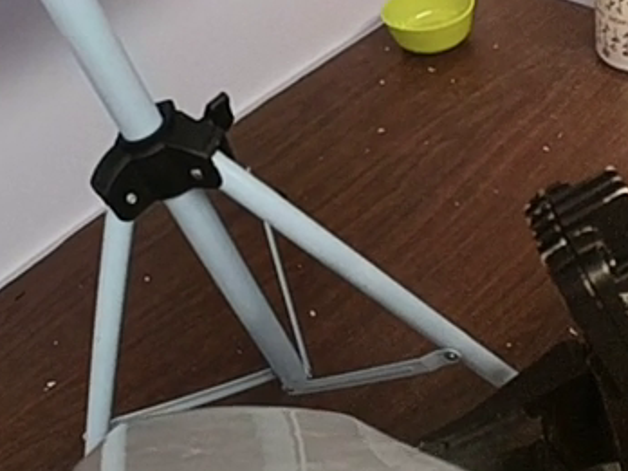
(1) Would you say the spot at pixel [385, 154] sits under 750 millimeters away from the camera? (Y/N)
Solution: Y
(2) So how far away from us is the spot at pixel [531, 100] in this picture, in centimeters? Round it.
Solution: approx. 59 centimeters
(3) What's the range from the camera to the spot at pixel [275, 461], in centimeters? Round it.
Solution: approx. 9 centimeters
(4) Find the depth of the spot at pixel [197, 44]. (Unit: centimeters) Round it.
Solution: approx. 66 centimeters
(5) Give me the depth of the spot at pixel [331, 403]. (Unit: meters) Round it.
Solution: approx. 0.44 meters
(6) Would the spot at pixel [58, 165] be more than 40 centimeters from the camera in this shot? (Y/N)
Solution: Y
